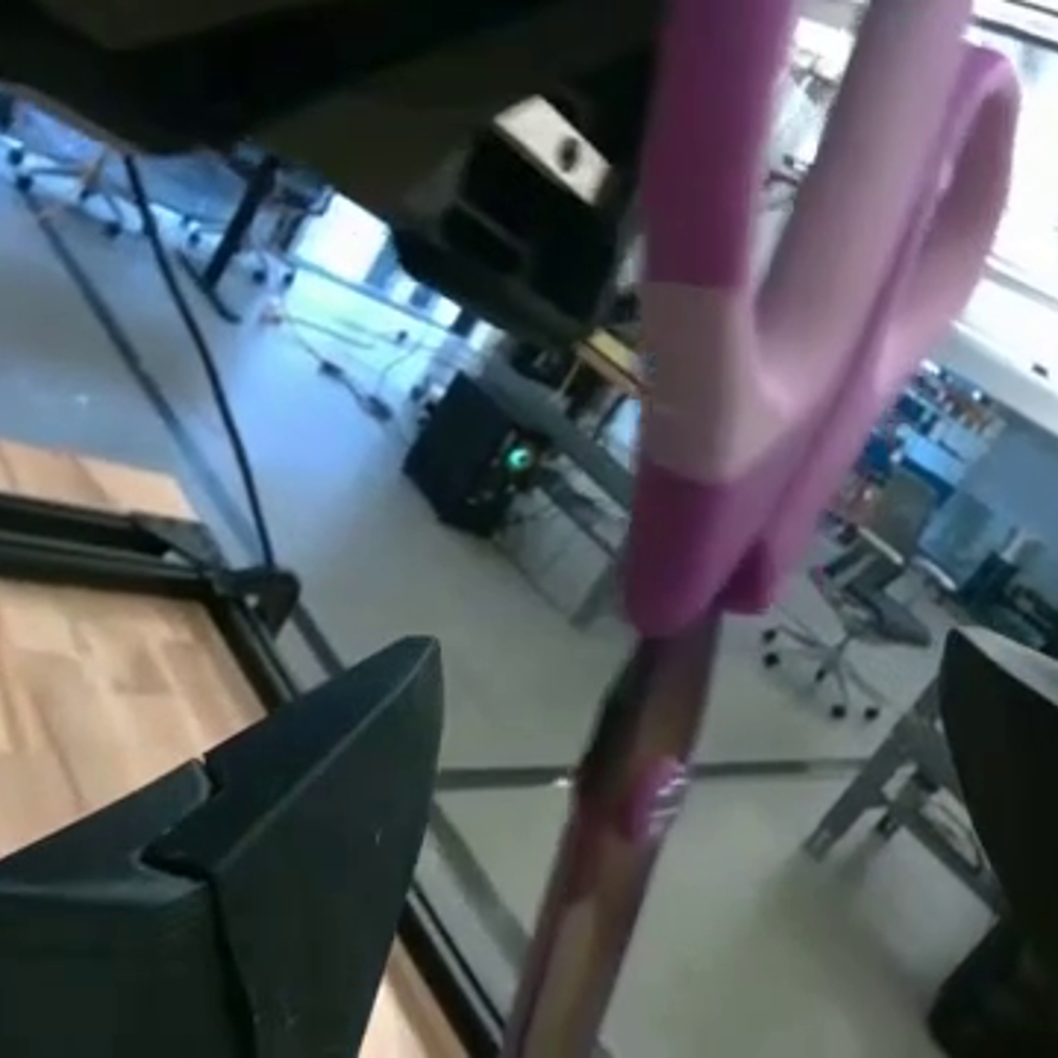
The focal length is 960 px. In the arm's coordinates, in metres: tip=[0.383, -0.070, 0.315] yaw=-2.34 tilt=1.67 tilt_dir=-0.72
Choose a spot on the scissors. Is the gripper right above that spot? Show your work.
Scissors: pixel (789, 348)
Going straight down, the gripper lands at: (717, 684)
Gap right in the picture ≈ -0.014 m (measured parallel to the ground, though from here the point appears right of the landing spot)
Gap up in the picture ≈ -0.012 m (measured parallel to the ground, though from here the point appears above the landing spot)
Picture right, in the arm's axes = (cos(yaw), sin(yaw)) = (cos(-2.34), sin(-2.34)) = (-0.696, -0.718)
Picture up, in the arm's axes = (-sin(yaw), cos(yaw)) = (0.718, -0.696)
Move = gap right × picture right + gap up × picture up = -0.014 × (-0.696, -0.718) + (-0.012) × (0.718, -0.696) = (0.001, 0.018) m
Goal = tip + move = (0.383, -0.070) + (0.001, 0.018) = (0.384, -0.052) m
Distance to move = √(0.001² + 0.018²) = 0.018 m
Lined up (within 0.02 m)? 0.018 < 0.02, so yes
